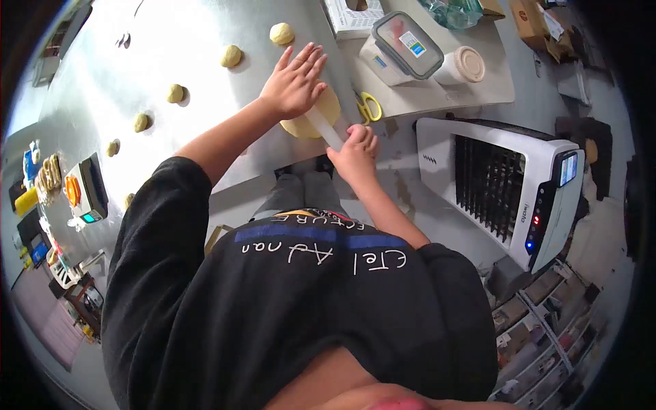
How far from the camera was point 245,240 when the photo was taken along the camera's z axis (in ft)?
0.580

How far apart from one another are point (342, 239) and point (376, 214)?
0.172 metres

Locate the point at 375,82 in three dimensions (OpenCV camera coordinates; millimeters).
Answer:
(121, -284, 397)

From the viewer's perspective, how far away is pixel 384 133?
1179 millimetres

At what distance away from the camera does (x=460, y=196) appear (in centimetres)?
82.9

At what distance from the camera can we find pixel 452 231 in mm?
1591

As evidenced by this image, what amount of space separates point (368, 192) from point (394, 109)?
0.734ft

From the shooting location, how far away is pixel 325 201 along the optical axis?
3.268 ft

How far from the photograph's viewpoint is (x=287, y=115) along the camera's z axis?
31.7cm

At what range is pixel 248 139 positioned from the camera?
0.971 ft

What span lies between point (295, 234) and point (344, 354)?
0.116 metres

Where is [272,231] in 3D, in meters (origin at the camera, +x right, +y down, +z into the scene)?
(-0.044, 0.020, 0.187)

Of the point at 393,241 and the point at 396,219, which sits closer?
the point at 393,241

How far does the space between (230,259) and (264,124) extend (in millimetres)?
230

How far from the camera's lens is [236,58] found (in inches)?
11.85

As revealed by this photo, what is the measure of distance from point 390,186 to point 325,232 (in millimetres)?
1192

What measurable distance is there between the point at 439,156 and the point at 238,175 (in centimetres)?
95.5

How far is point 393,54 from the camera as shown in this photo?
0.828 ft

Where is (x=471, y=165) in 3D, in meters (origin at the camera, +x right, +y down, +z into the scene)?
(0.629, -0.182, 0.700)
